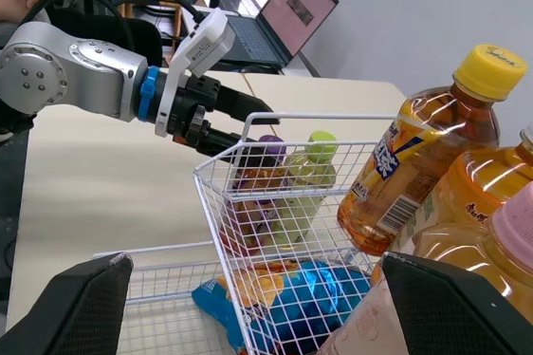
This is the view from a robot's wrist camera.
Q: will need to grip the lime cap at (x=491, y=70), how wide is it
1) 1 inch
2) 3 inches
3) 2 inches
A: 1) 1 inch
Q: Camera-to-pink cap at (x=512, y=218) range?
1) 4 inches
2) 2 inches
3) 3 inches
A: 1) 4 inches
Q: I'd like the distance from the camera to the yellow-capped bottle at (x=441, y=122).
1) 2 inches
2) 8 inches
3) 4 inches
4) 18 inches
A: 2) 8 inches
